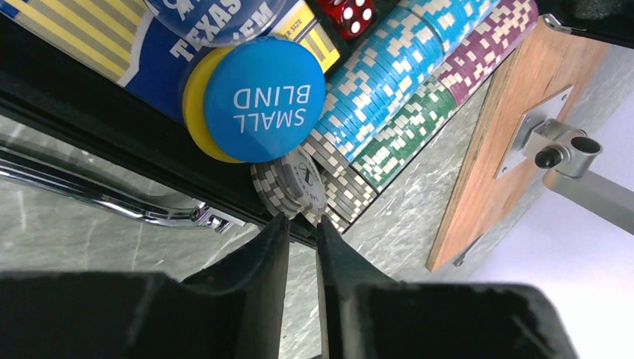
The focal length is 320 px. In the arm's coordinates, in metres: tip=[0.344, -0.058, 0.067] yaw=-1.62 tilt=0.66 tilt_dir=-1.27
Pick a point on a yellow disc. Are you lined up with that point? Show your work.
Yellow disc: pixel (193, 111)
Going straight down, the gripper lands at: (292, 208)
Offset right in the picture: about -0.032 m
Offset up in the picture: about 0.055 m
Picture right, in the arm's axes = (cos(yaw), sin(yaw)) = (cos(-1.62), sin(-1.62)) = (-0.049, -0.999)
Picture up, in the arm's axes = (-sin(yaw), cos(yaw)) = (0.999, -0.049)
Move = offset right * picture right + offset up * picture up = -0.032 * (-0.049, -0.999) + 0.055 * (0.999, -0.049) = (0.057, 0.029) m
Goal = tip + move = (0.344, -0.058) + (0.057, 0.029) = (0.401, -0.029) m
Distance to move = sqrt(0.057^2 + 0.029^2) = 0.064 m
Lined up (within 0.02 m)? 0.064 >= 0.02, so no
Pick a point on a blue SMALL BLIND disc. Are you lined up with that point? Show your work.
Blue SMALL BLIND disc: pixel (263, 97)
Going straight down, the gripper lands at: (292, 208)
Offset right in the picture: about -0.007 m
Offset up in the picture: about 0.057 m
Picture right, in the arm's axes = (cos(yaw), sin(yaw)) = (cos(-1.62), sin(-1.62)) = (-0.049, -0.999)
Picture up, in the arm's axes = (-sin(yaw), cos(yaw)) = (0.999, -0.049)
Move = offset right * picture right + offset up * picture up = -0.007 * (-0.049, -0.999) + 0.057 * (0.999, -0.049) = (0.057, 0.004) m
Goal = tip + move = (0.344, -0.058) + (0.057, 0.004) = (0.401, -0.054) m
Distance to move = sqrt(0.057^2 + 0.004^2) = 0.057 m
Lined up (within 0.02 m)? 0.057 >= 0.02, so no
